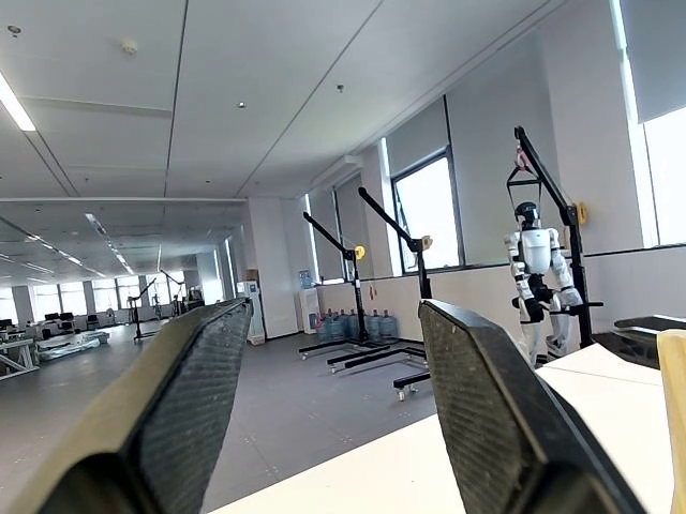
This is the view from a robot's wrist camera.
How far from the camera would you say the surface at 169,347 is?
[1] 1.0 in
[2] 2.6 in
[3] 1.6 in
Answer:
2
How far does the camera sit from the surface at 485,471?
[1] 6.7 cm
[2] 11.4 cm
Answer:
1
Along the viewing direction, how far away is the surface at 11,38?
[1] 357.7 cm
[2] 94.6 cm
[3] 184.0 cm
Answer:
3
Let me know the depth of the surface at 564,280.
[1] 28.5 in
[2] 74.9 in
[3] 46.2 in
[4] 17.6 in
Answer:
2
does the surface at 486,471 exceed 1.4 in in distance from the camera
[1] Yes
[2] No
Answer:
1
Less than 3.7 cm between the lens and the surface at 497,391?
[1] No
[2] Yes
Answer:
1
